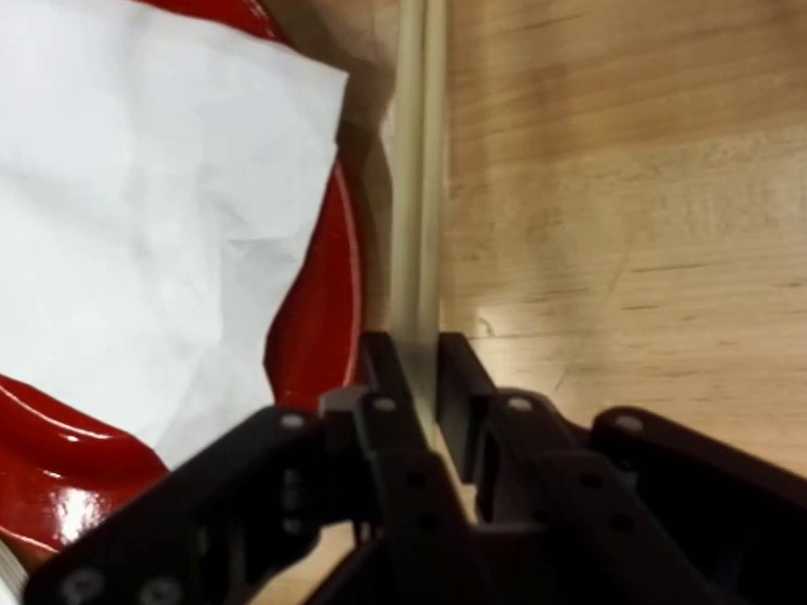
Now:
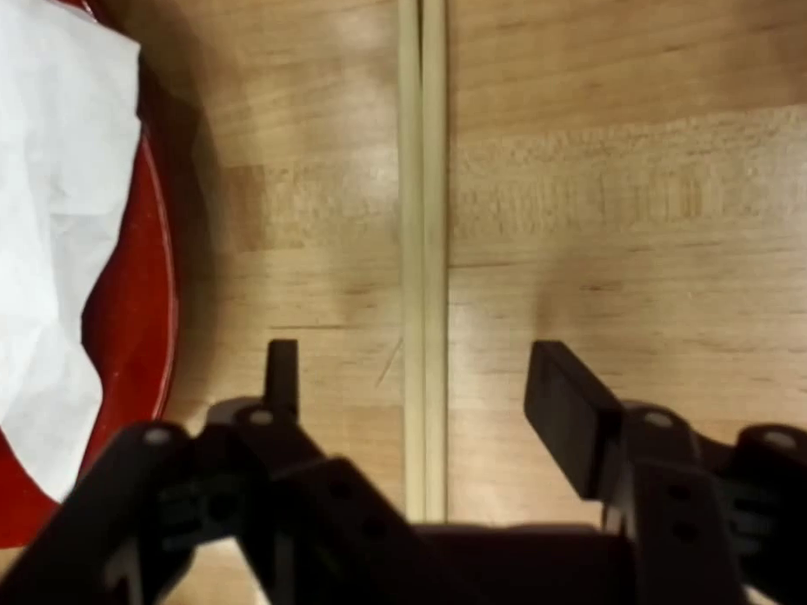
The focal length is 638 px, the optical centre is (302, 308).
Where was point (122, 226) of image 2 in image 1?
[308, 248]
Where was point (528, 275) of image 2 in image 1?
[721, 275]
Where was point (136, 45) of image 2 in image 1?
[344, 74]
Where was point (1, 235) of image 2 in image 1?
[167, 263]
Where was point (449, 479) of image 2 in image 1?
hidden
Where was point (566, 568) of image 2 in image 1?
on the gripper
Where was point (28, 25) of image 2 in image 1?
[217, 62]
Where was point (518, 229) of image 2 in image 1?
[711, 231]
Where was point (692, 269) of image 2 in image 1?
out of view
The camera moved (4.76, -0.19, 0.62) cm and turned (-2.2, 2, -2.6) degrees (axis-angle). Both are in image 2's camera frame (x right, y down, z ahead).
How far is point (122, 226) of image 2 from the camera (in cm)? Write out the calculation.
Match in image 1: (308, 248)
Lens distortion: small
Without the rotation = (308, 248) rotated by (2.2, -2, 2.6) degrees = (289, 223)
Shift in x = 289 - 122 = 167 px
Pixels from centre = 289 - 302 = -13 px
Depth = (focal length * move right - pixels from centre * move ahead) / shift = (638 * 4.76 - (-13) * 0.62) / 167 = (3036.88 - (-8.06)) / 167 = 3044.94 / 167 = 18.2 cm
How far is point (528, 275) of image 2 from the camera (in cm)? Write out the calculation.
Match in image 1: (721, 275)
Lens distortion: small
Without the rotation = (721, 275) rotated by (2.2, -2, 2.6) degrees = (692, 270)
Shift in x = 692 - 528 = 164 px
Pixels from centre = 692 - 302 = 390 px
Depth = (focal length * move right - pixels from centre * move ahead) / shift = (638 * 4.76 - 390 * 0.62) / 164 = (3036.88 - 241.8) / 164 = 2795.08 / 164 = 17.0 cm
